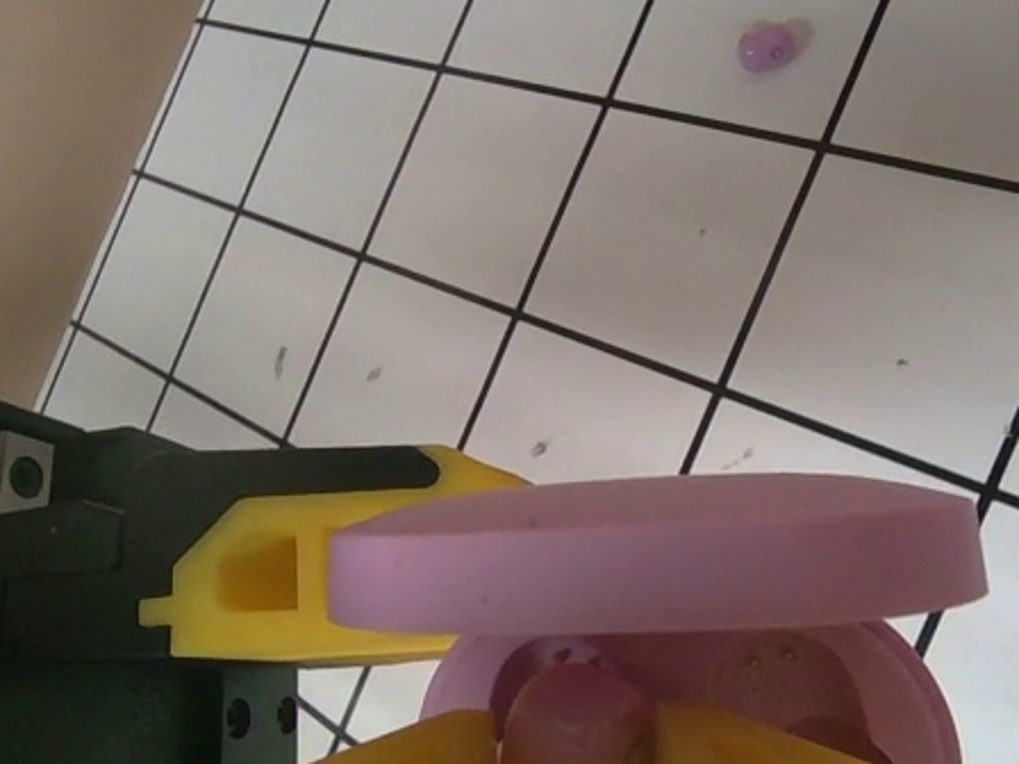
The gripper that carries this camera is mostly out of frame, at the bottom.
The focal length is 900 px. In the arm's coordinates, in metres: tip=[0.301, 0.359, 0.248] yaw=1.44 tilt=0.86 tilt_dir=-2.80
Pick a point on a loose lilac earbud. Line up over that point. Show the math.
Loose lilac earbud: at (772, 44)
Spot straight below the gripper: (574, 752)
Offset right in the picture ≈ -0.019 m (measured parallel to the ground, though from here the point appears right of the landing spot)
Offset up in the picture ≈ 0.243 m
Picture right, in the arm's axes = (cos(yaw), sin(yaw)) = (cos(1.44), sin(1.44)) = (0.130, 0.991)
Picture up, in the arm's axes = (-sin(yaw), cos(yaw)) = (-0.991, 0.130)
Move = offset right × picture right + offset up × picture up = -0.019 × (0.130, 0.991) + 0.243 × (-0.991, 0.130) = (-0.243, 0.013) m
Goal = tip + move = (0.301, 0.359) + (-0.243, 0.013) = (0.058, 0.372) m
Length of the move = √((-0.243)² + 0.013²) = 0.243 m
Lined up to begin with (within 0.02 m)? 0.243 ≥ 0.02, so no
